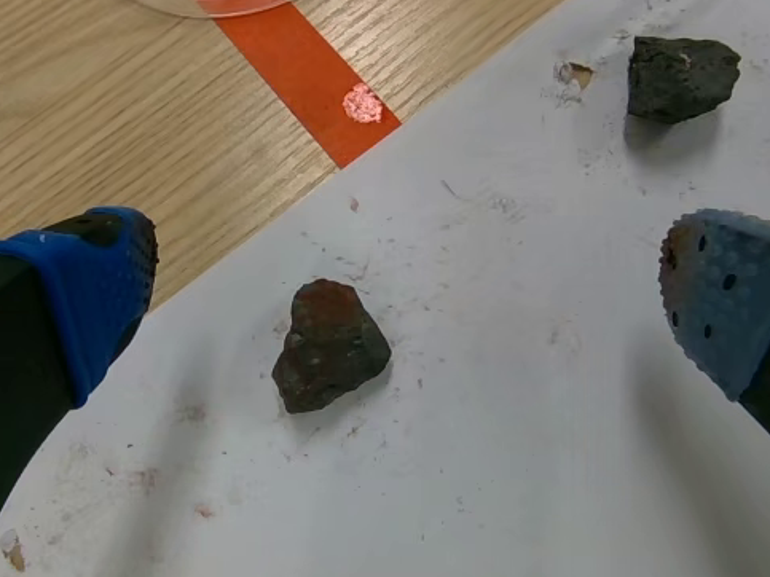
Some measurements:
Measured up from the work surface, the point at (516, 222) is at 0.0 cm.
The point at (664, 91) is 1.6 cm above the work surface.
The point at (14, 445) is 6.4 cm above the work surface.
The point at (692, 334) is 4.2 cm above the work surface.
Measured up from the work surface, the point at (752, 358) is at 5.4 cm.
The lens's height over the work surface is 14.6 cm.
